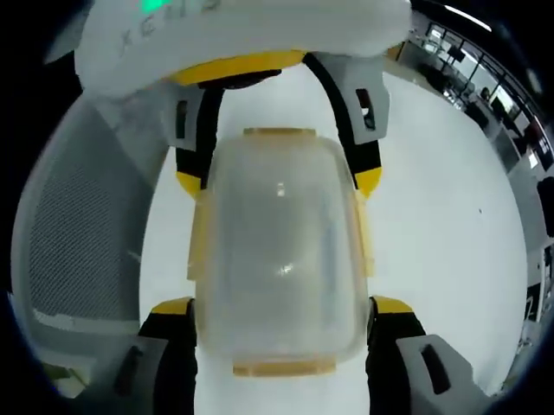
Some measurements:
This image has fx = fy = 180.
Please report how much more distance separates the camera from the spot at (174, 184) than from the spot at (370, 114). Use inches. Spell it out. Five inches
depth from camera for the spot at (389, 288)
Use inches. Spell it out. Seven inches
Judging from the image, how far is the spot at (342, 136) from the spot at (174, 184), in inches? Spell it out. Eight inches
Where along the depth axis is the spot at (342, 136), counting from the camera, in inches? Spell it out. Four inches
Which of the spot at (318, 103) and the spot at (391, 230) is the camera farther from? The spot at (318, 103)
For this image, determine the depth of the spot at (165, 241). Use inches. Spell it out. Seven inches
